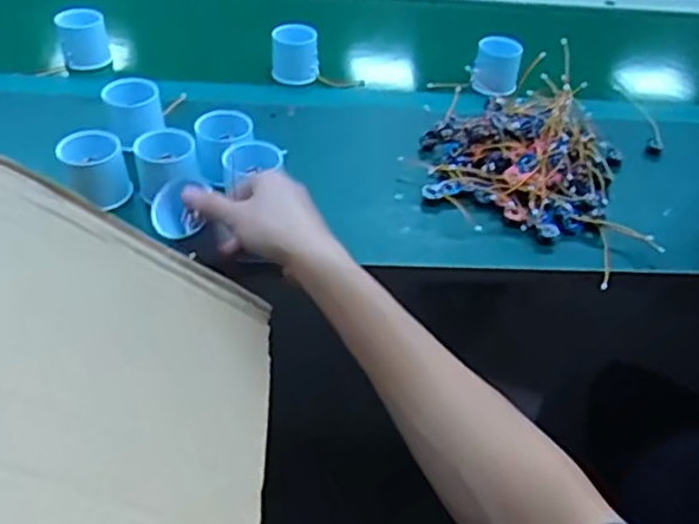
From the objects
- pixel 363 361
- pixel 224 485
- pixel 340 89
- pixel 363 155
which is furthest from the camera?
pixel 340 89

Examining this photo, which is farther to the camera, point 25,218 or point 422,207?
point 422,207

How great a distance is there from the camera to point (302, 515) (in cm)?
108.6

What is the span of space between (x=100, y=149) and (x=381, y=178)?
25.7 cm

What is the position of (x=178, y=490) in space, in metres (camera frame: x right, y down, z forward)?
(-0.084, 0.113, 0.339)

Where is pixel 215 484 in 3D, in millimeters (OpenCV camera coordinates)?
(-69, 115, 353)

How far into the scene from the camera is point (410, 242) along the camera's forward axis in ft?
2.052

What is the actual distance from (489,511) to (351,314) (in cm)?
14.5

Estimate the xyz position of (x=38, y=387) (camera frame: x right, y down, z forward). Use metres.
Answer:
(-0.147, 0.060, 0.329)

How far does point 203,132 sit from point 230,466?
34.8 centimetres

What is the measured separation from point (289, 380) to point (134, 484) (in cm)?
78.2

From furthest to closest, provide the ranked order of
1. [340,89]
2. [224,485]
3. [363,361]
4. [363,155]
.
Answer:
[340,89] → [363,155] → [363,361] → [224,485]

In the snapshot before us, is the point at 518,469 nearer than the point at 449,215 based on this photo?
Yes

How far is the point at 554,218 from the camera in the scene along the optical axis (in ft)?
2.010

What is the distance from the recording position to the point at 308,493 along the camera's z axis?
1090mm

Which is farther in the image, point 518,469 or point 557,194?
point 557,194

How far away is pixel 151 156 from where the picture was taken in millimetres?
598

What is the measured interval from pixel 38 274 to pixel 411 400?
223 mm

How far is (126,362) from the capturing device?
37.4 centimetres

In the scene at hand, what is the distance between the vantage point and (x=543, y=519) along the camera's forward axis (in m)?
0.358

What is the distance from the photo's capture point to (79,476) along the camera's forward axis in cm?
31.3

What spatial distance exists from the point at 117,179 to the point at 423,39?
1129mm

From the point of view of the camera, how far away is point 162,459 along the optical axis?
34.4cm
